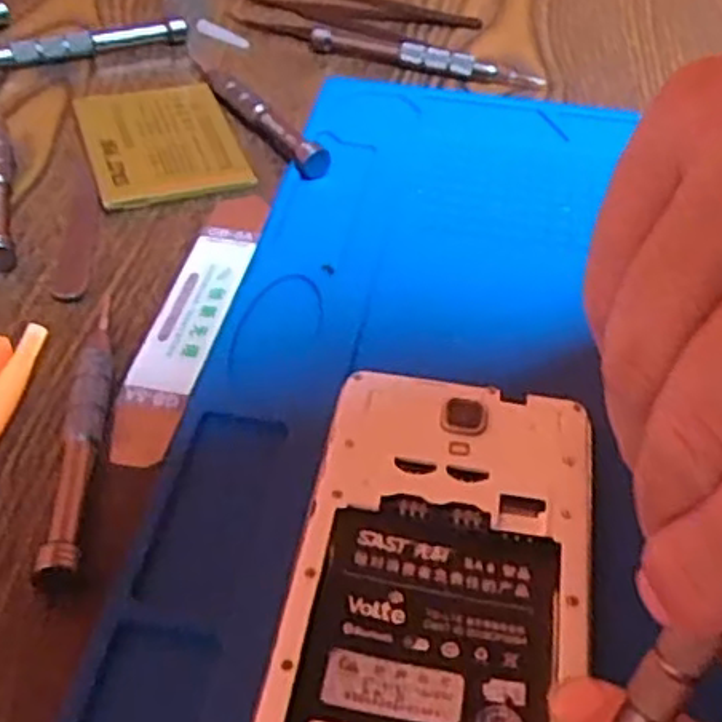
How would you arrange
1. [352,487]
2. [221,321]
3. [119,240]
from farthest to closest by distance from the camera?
[119,240]
[221,321]
[352,487]

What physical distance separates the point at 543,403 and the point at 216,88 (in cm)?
21.1

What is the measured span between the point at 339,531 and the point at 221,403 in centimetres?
5.9

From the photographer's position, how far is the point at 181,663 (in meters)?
0.206

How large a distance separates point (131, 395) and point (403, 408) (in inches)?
3.08

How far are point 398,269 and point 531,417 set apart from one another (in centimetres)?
8.3

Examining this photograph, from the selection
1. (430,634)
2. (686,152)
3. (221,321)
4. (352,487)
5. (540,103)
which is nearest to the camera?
(686,152)

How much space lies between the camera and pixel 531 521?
0.752ft

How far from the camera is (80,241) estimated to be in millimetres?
316

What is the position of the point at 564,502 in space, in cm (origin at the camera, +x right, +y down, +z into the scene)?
(5.2, 3.6, 23.3)

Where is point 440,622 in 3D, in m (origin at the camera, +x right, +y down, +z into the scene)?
(0.018, 0.060, 0.213)

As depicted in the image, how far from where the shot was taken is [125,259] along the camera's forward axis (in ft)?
1.010

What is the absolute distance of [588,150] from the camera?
361 millimetres

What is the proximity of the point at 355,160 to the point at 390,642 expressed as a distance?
20.3 cm

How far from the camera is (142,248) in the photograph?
31.2 centimetres

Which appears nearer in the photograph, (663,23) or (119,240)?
(119,240)

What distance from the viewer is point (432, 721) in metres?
0.197

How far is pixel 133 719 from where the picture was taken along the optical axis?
0.198m

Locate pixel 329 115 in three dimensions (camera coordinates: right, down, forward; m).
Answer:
(-0.013, -0.100, 0.374)

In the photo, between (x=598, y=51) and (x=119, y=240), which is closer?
(x=119, y=240)

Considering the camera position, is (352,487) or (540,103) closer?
(352,487)

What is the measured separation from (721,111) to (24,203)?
25.7 centimetres

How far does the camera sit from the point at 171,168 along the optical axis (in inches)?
13.50
